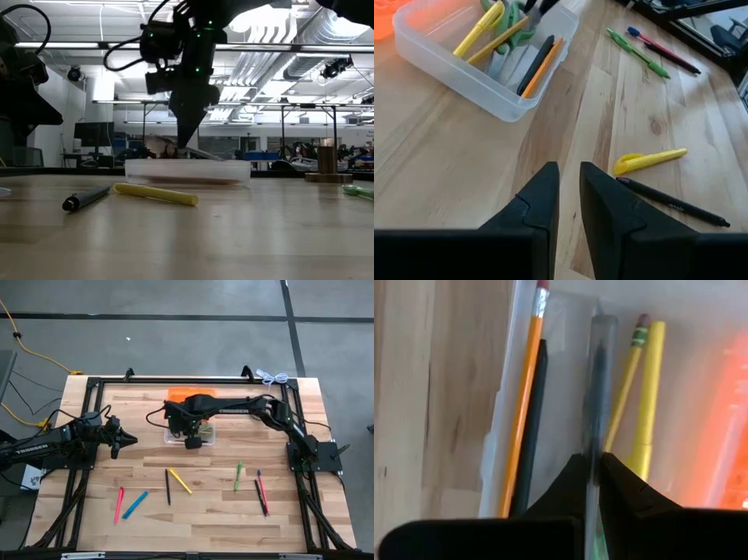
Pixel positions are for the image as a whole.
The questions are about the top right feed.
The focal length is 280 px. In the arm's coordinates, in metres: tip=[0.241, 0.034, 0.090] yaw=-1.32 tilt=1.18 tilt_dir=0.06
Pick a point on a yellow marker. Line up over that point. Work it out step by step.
Yellow marker: at (479, 25)
Spot straight below the gripper: (496, 261)
Offset right in the image ≈ -0.059 m
Offset up in the image ≈ 0.216 m
Image right, in the arm's axes = (cos(yaw), sin(yaw)) = (cos(-1.32), sin(-1.32)) = (0.248, -0.969)
Image up, in the arm's axes = (-sin(yaw), cos(yaw)) = (0.969, 0.248)
Move = offset right * image right + offset up * image up = -0.059 * (0.248, -0.969) + 0.216 * (0.969, 0.248) = (0.195, 0.111) m
New position = tip + move = (0.241, 0.034) + (0.195, 0.111) = (0.436, 0.145) m
Distance to move = sqrt(0.195^2 + 0.111^2) = 0.224 m
Already lined up (within 0.02 m)? 0.224 >= 0.02, so no
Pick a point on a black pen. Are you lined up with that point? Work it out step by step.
Black pen: at (538, 58)
Spot straight below the gripper: (496, 261)
Offset right in the image ≈ 0.012 m
Offset up in the image ≈ 0.216 m
Image right, in the arm's axes = (cos(yaw), sin(yaw)) = (cos(-1.32), sin(-1.32)) = (0.248, -0.969)
Image up, in the arm's axes = (-sin(yaw), cos(yaw)) = (0.969, 0.248)
Move = offset right * image right + offset up * image up = 0.012 * (0.248, -0.969) + 0.216 * (0.969, 0.248) = (0.212, 0.042) m
New position = tip + move = (0.241, 0.034) + (0.212, 0.042) = (0.453, 0.076) m
Distance to move = sqrt(0.212^2 + 0.042^2) = 0.216 m
Lined up (within 0.02 m)? 0.216 >= 0.02, so no
